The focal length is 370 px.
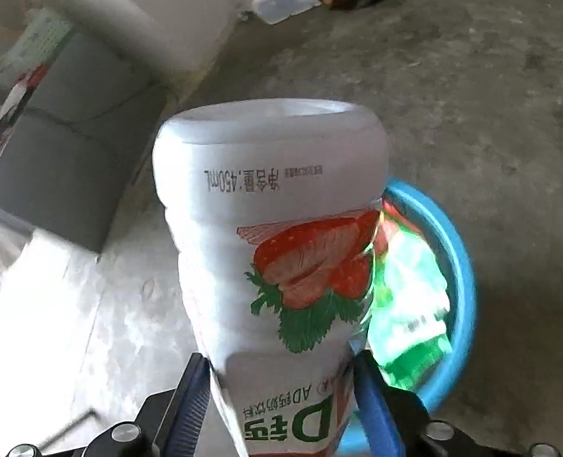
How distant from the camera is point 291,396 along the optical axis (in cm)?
9.8

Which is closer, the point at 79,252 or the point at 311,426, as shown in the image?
the point at 311,426

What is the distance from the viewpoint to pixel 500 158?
48.3 cm

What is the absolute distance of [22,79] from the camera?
0.799 m

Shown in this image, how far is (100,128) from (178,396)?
105.3 cm

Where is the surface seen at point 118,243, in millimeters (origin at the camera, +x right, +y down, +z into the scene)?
(-440, 33, 925)

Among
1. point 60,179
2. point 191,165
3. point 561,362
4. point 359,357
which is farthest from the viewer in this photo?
point 60,179

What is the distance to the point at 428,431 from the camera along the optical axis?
68 mm

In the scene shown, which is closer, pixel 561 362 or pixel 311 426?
pixel 311 426

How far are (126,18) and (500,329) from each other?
117.2 centimetres

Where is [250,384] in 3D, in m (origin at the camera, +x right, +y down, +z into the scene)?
(-0.009, 0.044, 0.097)

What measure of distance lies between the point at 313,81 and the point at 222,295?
77.7cm

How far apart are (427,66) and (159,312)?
73.8cm

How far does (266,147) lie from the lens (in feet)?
0.231

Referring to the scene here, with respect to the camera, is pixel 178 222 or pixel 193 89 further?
pixel 193 89

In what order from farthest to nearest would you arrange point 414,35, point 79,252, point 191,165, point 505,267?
point 79,252 > point 414,35 > point 505,267 > point 191,165

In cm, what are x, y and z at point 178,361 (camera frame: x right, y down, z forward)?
(-19.9, 24.9, 64.6)

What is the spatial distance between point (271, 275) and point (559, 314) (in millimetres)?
458

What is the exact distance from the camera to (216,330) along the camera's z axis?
0.092 metres

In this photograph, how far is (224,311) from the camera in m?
0.088

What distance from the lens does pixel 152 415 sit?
0.260 ft

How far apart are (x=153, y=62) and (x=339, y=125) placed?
47.26 inches

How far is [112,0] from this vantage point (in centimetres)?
82.9
